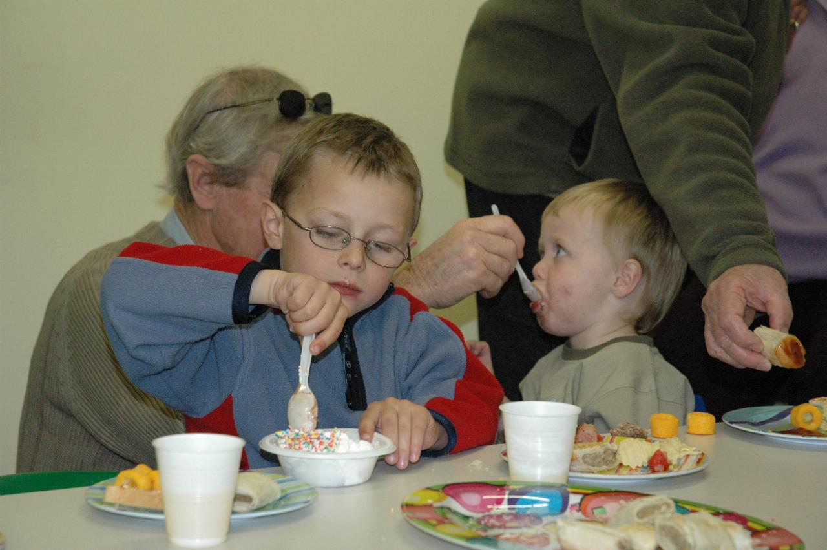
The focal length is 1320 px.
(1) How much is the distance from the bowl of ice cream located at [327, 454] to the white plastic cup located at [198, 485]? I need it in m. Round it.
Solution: 0.18 metres
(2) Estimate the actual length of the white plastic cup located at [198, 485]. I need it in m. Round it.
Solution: 0.08 metres
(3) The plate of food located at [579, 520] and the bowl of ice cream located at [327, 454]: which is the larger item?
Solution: the plate of food
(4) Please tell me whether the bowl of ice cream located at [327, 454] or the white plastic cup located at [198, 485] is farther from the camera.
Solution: the bowl of ice cream
